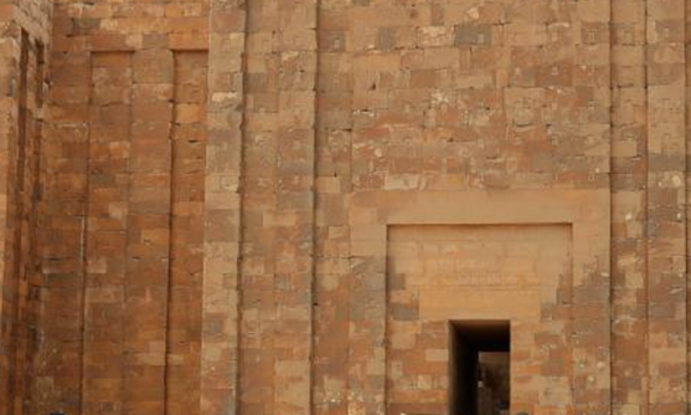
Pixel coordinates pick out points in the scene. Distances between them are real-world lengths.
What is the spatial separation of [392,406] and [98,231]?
21.9 ft

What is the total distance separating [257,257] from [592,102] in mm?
5477

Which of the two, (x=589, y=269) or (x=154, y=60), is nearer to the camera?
(x=589, y=269)

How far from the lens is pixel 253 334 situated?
2207 centimetres

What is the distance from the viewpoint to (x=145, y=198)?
25358mm

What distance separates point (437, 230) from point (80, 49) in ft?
25.5

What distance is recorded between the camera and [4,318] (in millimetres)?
23579

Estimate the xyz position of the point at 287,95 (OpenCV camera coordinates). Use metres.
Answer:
(-0.88, -1.69, 22.61)

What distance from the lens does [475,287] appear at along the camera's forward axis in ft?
71.7

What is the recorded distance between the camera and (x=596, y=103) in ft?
71.9

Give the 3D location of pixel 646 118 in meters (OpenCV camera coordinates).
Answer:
(4.43, -1.30, 21.83)

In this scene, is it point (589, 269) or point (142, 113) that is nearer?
point (589, 269)

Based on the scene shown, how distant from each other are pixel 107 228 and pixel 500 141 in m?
7.32

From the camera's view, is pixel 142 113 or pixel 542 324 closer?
pixel 542 324

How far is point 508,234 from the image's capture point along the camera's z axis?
863 inches

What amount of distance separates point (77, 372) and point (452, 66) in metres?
8.24

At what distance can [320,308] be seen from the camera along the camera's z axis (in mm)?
22071

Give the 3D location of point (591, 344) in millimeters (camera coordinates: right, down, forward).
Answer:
(3548, 1977, 21293)

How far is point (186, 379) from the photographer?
24.7 meters

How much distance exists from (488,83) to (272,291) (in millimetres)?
4458

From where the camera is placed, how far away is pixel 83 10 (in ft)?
85.6
